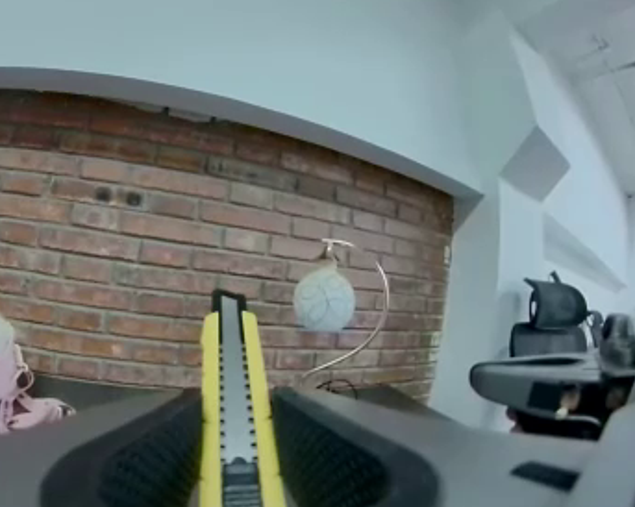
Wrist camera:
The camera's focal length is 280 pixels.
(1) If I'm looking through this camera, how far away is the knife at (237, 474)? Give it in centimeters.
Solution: 8.8 centimeters
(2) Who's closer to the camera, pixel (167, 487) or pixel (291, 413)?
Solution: Pixel (167, 487)
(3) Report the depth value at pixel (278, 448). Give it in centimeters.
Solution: 9.9 centimeters
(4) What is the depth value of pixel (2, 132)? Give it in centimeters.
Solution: 34.9 centimeters
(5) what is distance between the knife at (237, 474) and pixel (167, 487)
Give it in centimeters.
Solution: 2.9 centimeters
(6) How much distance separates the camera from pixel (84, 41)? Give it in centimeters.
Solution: 34.4 centimeters
